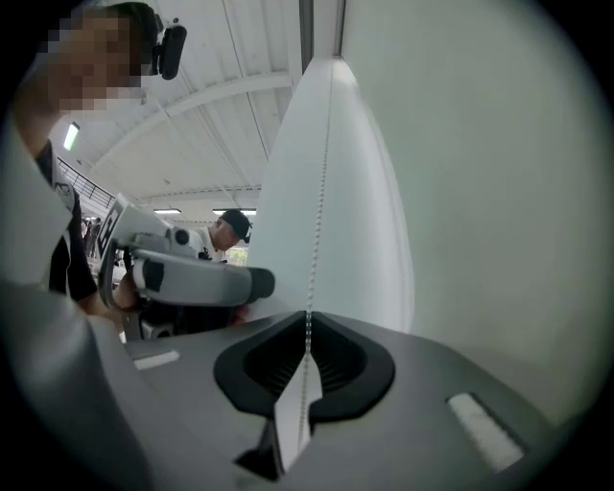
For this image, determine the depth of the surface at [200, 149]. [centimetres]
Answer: Maybe 163.7cm.
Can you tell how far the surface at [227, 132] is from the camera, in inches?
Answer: It's 56.8in away.
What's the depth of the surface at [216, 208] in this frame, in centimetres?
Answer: 302.9cm, roughly.
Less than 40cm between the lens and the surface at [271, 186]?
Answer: Yes.
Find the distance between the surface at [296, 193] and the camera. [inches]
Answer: Somewhere near 7.3in.
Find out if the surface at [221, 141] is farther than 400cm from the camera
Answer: No.
